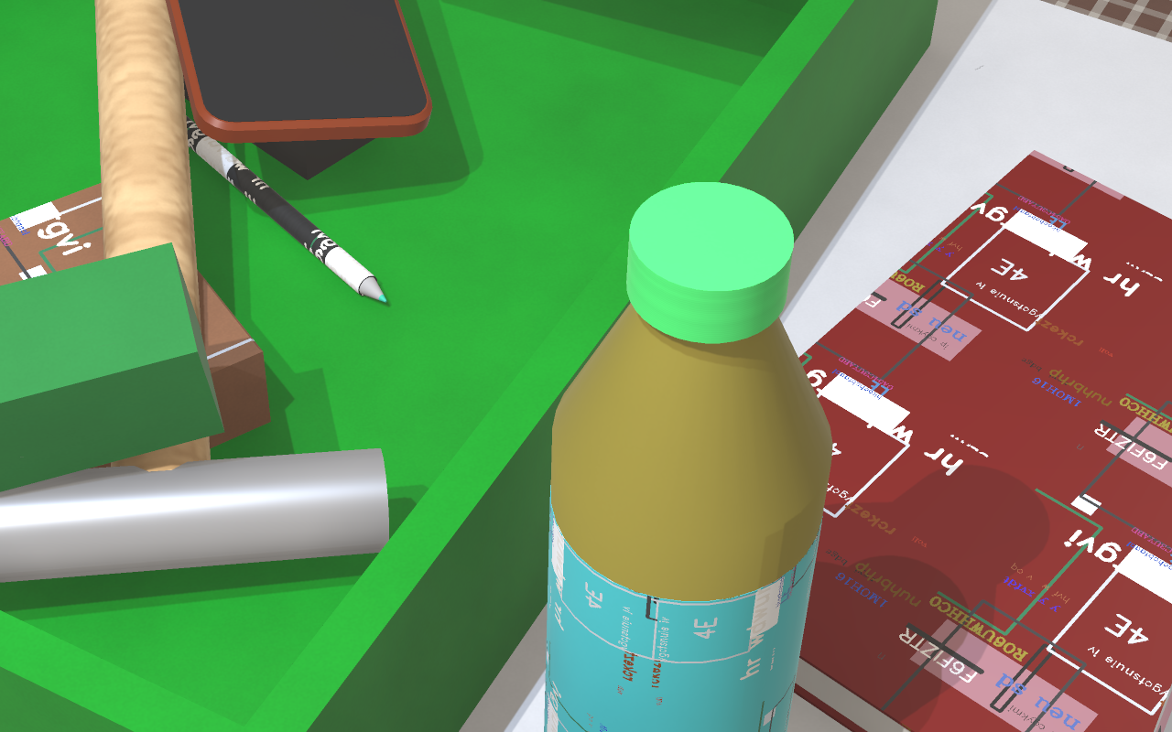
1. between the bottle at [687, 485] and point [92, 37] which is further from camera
point [92, 37]
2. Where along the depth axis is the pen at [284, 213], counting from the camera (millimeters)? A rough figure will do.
637 millimetres
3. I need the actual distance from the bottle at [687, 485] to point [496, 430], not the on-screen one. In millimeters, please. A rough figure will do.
98 millimetres
